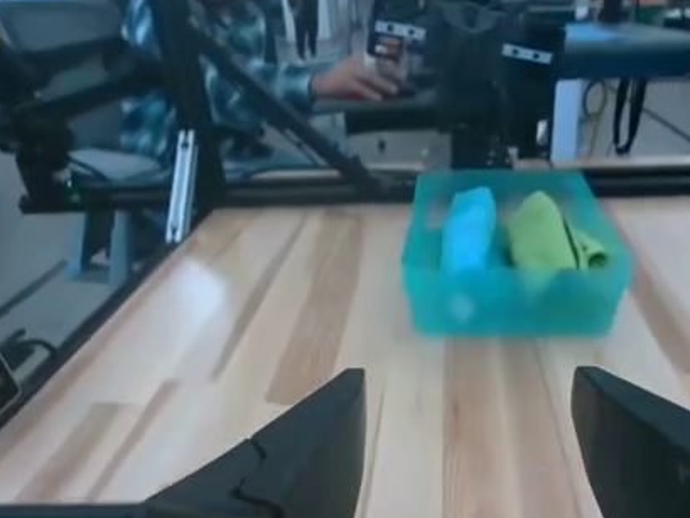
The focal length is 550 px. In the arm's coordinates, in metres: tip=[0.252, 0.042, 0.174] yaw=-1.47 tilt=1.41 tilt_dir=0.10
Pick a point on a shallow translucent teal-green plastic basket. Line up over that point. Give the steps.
Shallow translucent teal-green plastic basket: at (488, 301)
Where the gripper would land: below the picture
Offset right in the picture ~ 0.045 m
Offset up in the picture ~ 0.296 m
Picture right, in the arm's axes = (cos(yaw), sin(yaw)) = (cos(-1.47), sin(-1.47)) = (0.101, -0.995)
Picture up, in the arm's axes = (-sin(yaw), cos(yaw)) = (0.995, 0.101)
Move = offset right * picture right + offset up * picture up = 0.045 * (0.101, -0.995) + 0.296 * (0.995, 0.101) = (0.299, -0.015) m
Goal = tip + move = (0.252, 0.042) + (0.299, -0.015) = (0.551, 0.027) m
Distance to move = sqrt(0.299**2 + (-0.015)**2) = 0.299 m
Lined up to begin with (within 0.02 m)? 0.299 >= 0.02, so no
